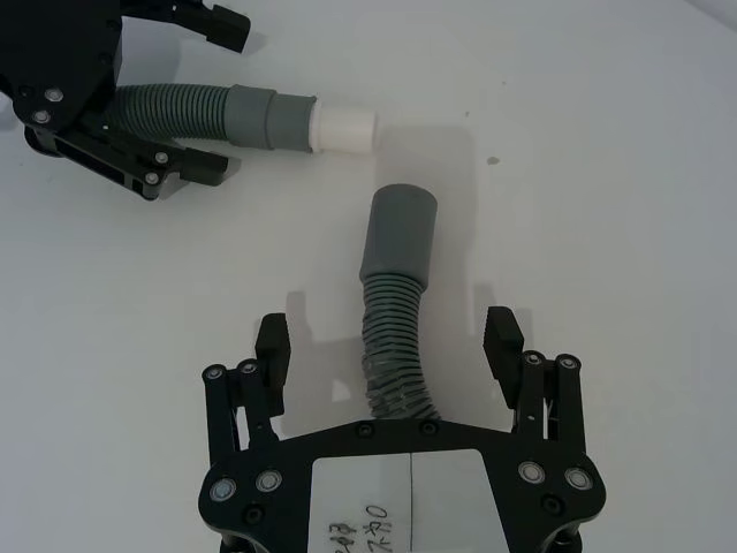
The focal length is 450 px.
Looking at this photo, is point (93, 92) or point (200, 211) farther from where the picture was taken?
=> point (200, 211)
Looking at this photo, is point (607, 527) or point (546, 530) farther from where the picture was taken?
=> point (607, 527)
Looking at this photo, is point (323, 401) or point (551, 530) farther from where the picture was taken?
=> point (323, 401)
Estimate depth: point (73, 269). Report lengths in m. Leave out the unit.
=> 0.183
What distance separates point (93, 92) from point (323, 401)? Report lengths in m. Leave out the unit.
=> 0.134
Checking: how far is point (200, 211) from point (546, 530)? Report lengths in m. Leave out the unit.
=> 0.163
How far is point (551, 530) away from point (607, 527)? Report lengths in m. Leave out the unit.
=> 0.074
